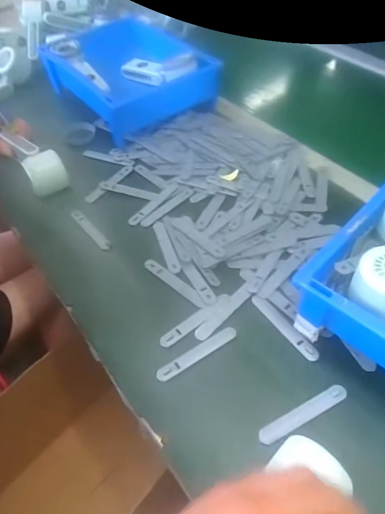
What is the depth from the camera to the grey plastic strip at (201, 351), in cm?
40.0
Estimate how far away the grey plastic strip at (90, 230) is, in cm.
51.7
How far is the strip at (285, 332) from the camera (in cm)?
41.5
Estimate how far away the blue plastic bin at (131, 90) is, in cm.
70.0
